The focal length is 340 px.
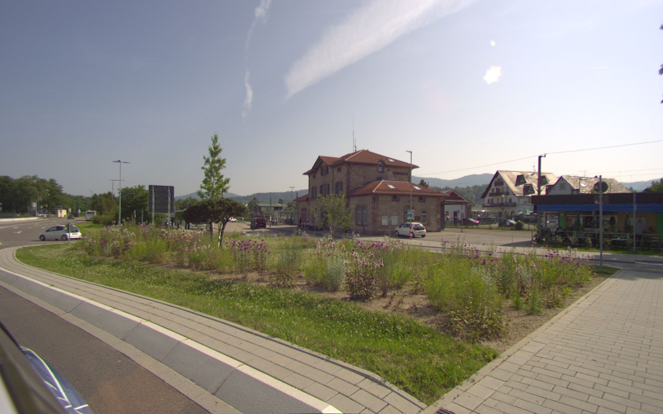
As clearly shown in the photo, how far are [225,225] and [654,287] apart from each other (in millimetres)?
14204

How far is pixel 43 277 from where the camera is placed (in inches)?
308

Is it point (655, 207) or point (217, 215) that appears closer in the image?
point (217, 215)

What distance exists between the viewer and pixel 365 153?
47774mm

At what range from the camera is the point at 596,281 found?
8.79 metres

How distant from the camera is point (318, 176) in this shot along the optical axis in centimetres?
5115

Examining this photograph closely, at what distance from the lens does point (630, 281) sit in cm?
900

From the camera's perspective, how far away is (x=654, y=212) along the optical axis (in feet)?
76.7

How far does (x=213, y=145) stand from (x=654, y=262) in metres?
24.0

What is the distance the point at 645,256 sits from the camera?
1679 cm

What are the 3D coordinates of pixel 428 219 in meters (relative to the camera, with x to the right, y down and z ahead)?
(11.86, 1.58, 39.92)

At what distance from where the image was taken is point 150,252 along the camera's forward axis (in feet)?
35.8

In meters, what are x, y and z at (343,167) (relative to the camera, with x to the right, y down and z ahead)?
(2.20, -4.72, 43.36)

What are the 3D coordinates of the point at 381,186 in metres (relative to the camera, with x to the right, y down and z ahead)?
(6.13, -2.06, 38.60)

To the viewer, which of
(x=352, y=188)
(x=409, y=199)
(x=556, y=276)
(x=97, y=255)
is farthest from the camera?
(x=352, y=188)

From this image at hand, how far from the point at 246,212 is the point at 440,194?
98.4 feet

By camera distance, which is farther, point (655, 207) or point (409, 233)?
point (409, 233)

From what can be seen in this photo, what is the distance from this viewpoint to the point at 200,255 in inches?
426

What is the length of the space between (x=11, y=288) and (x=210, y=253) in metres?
4.08

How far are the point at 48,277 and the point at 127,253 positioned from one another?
13.0 feet

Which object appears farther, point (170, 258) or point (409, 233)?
point (409, 233)

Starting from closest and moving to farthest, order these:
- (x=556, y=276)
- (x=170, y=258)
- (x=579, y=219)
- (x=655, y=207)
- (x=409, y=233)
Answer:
(x=556, y=276)
(x=170, y=258)
(x=655, y=207)
(x=579, y=219)
(x=409, y=233)

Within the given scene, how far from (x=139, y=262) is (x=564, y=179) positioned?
9115 centimetres
